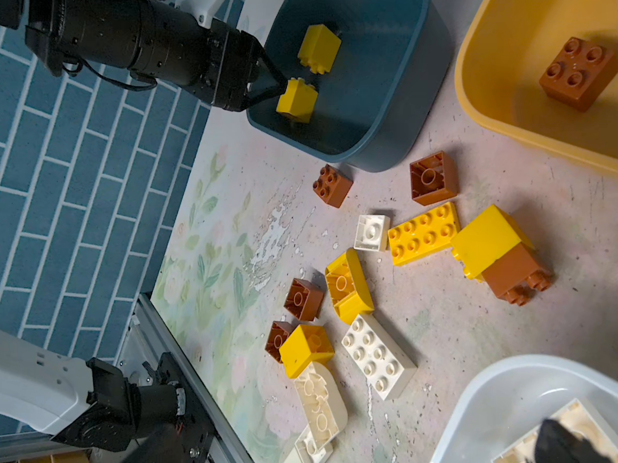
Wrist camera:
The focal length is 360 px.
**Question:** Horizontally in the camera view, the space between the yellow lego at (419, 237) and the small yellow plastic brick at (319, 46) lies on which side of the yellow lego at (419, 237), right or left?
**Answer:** left

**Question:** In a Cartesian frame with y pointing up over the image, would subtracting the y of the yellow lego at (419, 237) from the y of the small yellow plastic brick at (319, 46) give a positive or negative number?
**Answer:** positive

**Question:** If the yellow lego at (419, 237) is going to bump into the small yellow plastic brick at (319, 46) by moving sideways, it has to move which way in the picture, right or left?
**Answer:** left

